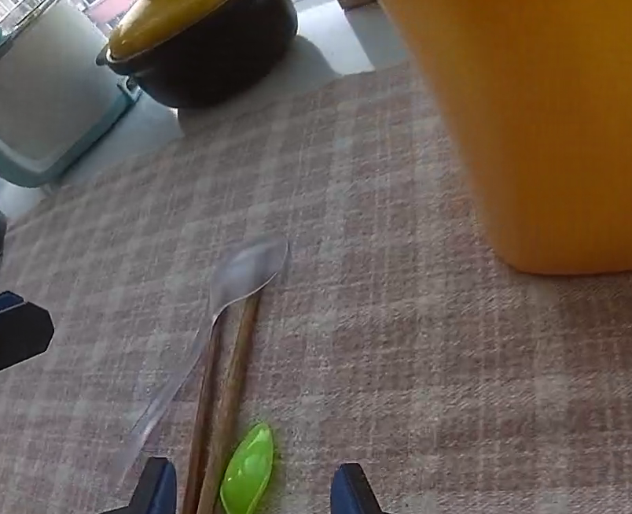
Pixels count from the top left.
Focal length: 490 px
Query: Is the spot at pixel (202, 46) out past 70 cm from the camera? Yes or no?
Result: No.
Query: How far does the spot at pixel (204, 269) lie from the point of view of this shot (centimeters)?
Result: 26.3 cm.
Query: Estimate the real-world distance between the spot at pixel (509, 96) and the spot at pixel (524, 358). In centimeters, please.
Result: 9.6 cm.
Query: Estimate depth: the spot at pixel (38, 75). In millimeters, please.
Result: 389 mm.
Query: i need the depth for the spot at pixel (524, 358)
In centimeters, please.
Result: 16.3 cm.
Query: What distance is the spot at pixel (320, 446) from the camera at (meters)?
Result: 0.175 m.
